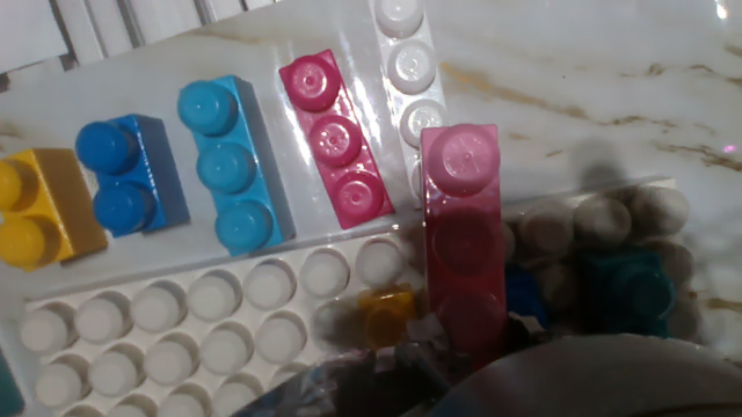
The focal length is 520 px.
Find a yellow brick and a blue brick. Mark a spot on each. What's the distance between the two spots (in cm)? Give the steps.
Yellow brick: pixel (50, 229), depth ≈ 28.4 cm
Blue brick: pixel (217, 103), depth ≈ 26.5 cm
Gap in the image plane ≈ 11.5 cm
Depth gap = 28.4 − 26.5 = 1.9 cm
Total distance = √(gap in the image plane² + depth gap²) = √(11.5² + 1.9²) = 11.7 cm
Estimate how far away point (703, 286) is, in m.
0.330
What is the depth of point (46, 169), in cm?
29.5
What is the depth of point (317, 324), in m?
0.299
